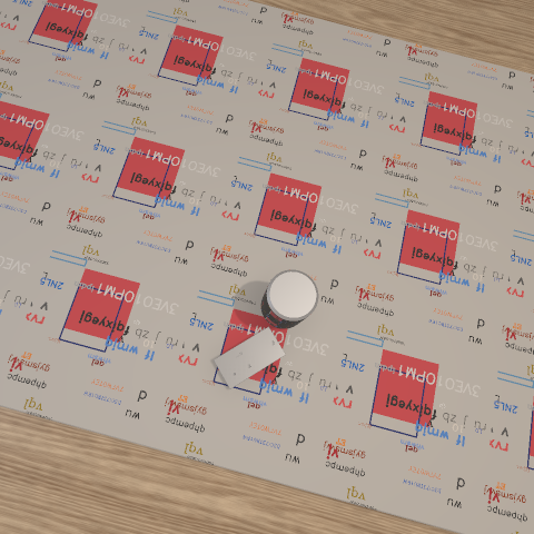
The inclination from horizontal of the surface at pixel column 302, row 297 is 0 deg.
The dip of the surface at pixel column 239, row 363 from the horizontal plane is 1 deg.
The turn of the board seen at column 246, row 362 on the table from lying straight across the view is 32 deg.
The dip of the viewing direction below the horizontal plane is 75 deg.
